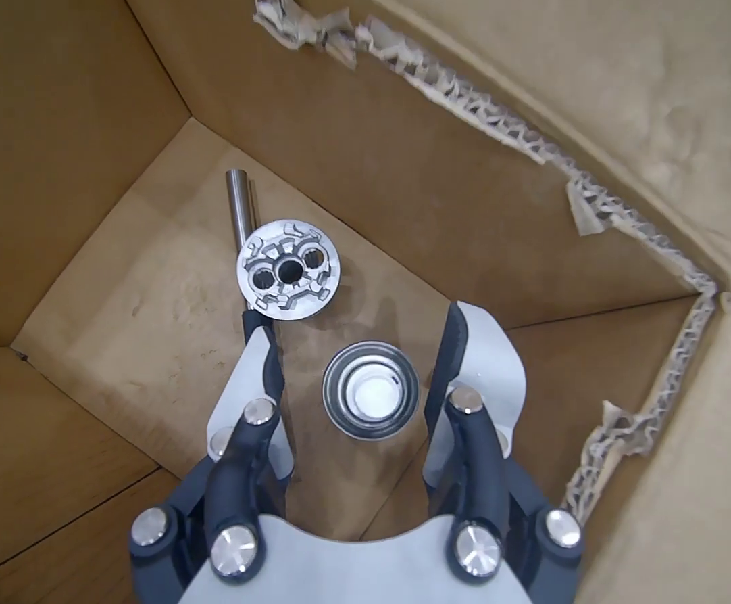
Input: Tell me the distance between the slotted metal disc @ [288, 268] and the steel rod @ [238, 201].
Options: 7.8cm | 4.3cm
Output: 7.8cm
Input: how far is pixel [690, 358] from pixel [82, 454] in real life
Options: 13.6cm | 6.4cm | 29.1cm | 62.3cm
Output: 29.1cm
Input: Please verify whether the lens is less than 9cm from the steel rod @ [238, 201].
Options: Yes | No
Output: No
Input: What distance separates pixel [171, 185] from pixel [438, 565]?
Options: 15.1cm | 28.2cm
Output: 28.2cm
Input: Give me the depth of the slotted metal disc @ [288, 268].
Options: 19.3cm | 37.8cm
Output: 19.3cm
